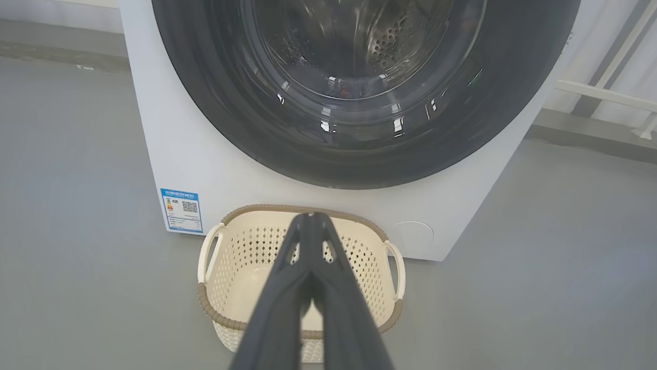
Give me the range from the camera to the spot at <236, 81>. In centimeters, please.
37.9cm
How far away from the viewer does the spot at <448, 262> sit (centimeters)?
67.1cm
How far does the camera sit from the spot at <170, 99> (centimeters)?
41.1cm
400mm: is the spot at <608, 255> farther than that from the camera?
yes
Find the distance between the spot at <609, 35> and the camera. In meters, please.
1.130m
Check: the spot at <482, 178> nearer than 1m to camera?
yes
